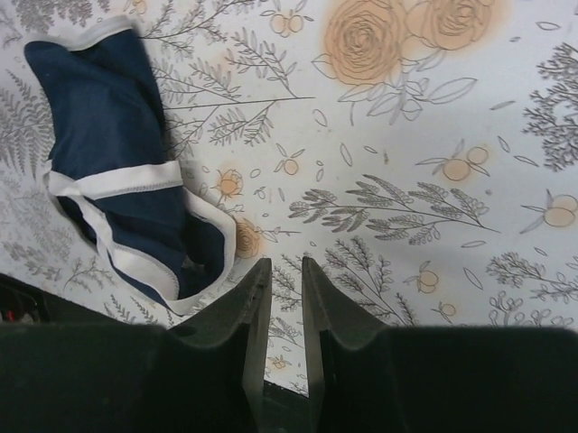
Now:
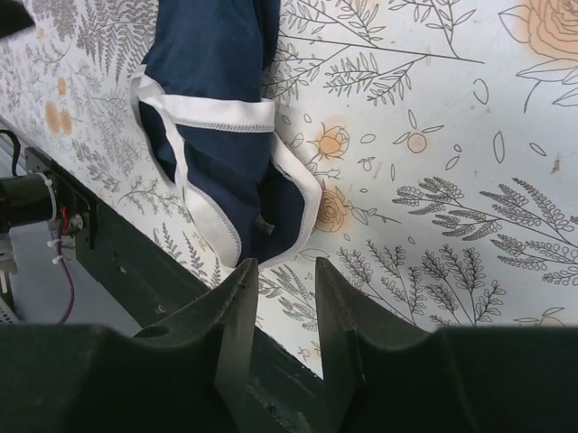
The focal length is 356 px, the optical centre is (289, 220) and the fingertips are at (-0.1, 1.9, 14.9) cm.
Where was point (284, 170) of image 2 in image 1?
[200, 214]
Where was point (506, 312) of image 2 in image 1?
[396, 278]
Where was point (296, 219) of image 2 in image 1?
[220, 253]
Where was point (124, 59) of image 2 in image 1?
[36, 157]
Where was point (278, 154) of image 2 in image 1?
[191, 203]
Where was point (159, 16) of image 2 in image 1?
[54, 117]
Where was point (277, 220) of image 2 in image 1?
[204, 259]
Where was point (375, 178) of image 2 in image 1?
[270, 202]
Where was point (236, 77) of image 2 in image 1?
[141, 147]
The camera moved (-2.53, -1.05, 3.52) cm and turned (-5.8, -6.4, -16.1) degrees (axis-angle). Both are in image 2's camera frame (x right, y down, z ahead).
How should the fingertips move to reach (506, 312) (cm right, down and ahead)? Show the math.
Same point in image 1: (396, 278)
Lens distortion: small
Corrected for the turn = (396, 278) rotated by (5.8, 6.4, 16.1) degrees = (422, 277)
Parallax in x = 422 - 506 = -84 px
Pixels from centre = 422 - 289 = 133 px
Depth = (focal length · move right - pixels from centre · move ahead) / parallax = (356 · (-2.53) - 133 · 3.52) / (-84) = (-900.68 - 468.16) / (-84) = -1368.84 / (-84) = 16.3 cm
Right of the camera ≈ 10.1 cm
Down from the camera ≈ 4.3 cm
From the fingertips = (right, down, depth) - fingertips = (10.1, 4.3, 16.3) - (-0.1, 1.9, 14.9) = (10.2, 2.4, 1.4) cm
Would the fingertips close on that exact spot? no
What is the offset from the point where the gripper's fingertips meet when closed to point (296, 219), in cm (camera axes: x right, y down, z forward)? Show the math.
Same point in image 1: (220, 253)
Lens distortion: small
Corrected for the turn = (220, 253) rotated by (5.8, 6.4, 16.1) degrees = (259, 203)
Parallax in x = 259 - 296 = -37 px
Pixels from centre = 259 - 289 = -30 px
Depth = (focal length · move right - pixels from centre · move ahead) / parallax = (356 · (-2.53) - (-30) · 3.52) / (-37) = (-900.68 - (-105.6)) / (-37) = -795.08 / (-37) = 21.5 cm
Right of the camera = (x - centre x) · depth / focal length = (296 - 289) · 21.5 / 356 = 0.4 cm
Down from the camera = (y - centre y) · depth / focal length = (219 - 220) · 21.5 / 356 = -0.1 cm
From the fingertips = (right, down, depth) - fingertips = (0.4, -0.1, 21.5) - (-0.1, 1.9, 14.9) = (0.5, -2.0, 6.6) cm
Would the fingertips close on that exact spot? no
